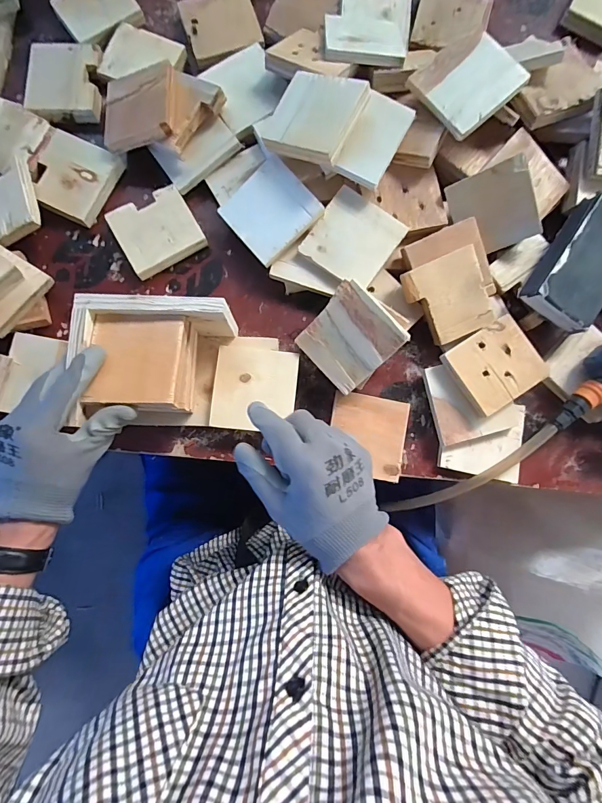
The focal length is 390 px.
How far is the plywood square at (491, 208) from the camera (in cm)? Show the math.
Edge pixels: (451, 221), (532, 185)
Actual span ~ 10.0 cm
Apparent span = sqrt((532 - 451)**2 + (221 - 185)**2) = 89 px
Distance = focal length * actual span / apparent span = 390 * 10.0 / 89 = 43.8 cm
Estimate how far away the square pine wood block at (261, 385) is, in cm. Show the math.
Edge pixels: (213, 387), (296, 387)
Actual span ~ 9.2 cm
Apparent span = 296 - 213 = 83 px
Distance = focal length * actual span / apparent span = 390 * 9.2 / 83 = 43.2 cm
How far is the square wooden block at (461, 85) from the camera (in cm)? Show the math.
Edge pixels: (433, 114), (504, 48)
Actual span ~ 10.6 cm
Apparent span = sqrt((504 - 433)**2 + (114 - 48)**2) = 97 px
Distance = focal length * actual span / apparent span = 390 * 10.6 / 97 = 42.6 cm
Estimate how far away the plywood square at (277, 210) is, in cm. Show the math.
Edge pixels: (238, 238), (300, 181)
Actual span ~ 9.6 cm
Apparent span = sqrt((300 - 238)**2 + (238 - 181)**2) = 84 px
Distance = focal length * actual span / apparent span = 390 * 9.6 / 84 = 44.6 cm
